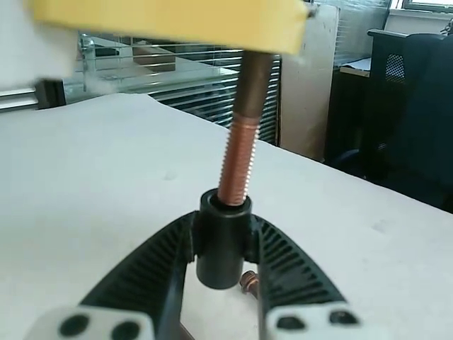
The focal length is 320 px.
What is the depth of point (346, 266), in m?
0.303
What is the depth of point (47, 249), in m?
0.291
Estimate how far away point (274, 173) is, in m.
0.461
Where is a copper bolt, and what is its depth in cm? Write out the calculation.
Pixel: (249, 281)
Edge pixels: (248, 292), (249, 271)
Span in pixels = √((249 - 248)² + (292 - 271)²) = 21 px
Real span ≈ 1.6 cm
Distance = focal length · real span / span in pixels = 320 · 1.6 / 21 = 24.4 cm
